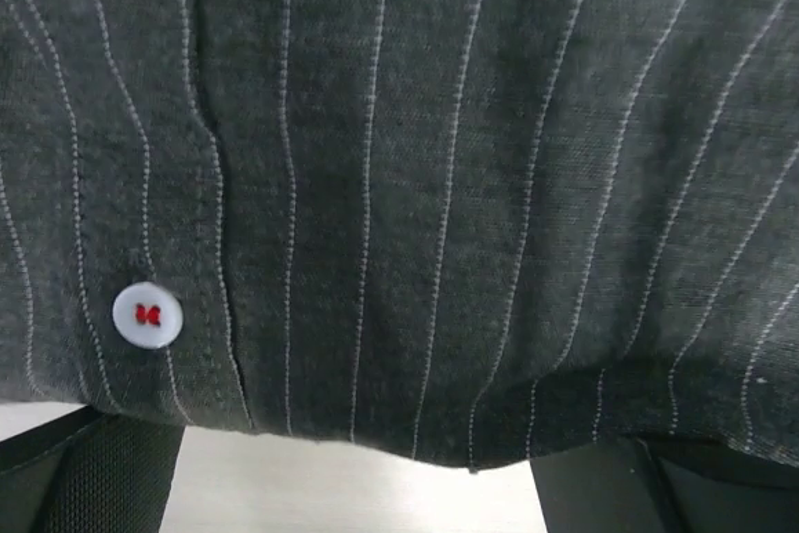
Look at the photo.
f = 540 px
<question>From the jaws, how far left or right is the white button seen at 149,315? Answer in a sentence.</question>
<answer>Taken left-right from the claw, the white button seen at 149,315 is located 3.6 centimeters to the left.</answer>
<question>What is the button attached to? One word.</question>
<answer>Fabric</answer>
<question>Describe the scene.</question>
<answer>A dark grey fabric with thin pale stripes fills most of the view, with a small round fastener sewn on at the left. Below its edge is a pale, light-coloured surface. Black gripper parts show at the bottom left and bottom right.</answer>
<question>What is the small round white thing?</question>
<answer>It is a button sewn on with red thread.</answer>
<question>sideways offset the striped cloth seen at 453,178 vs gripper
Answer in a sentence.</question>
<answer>Lining my fingers up with the striped cloth seen at 453,178 takes a sideways move of 1.6 centimeters to the right.</answer>
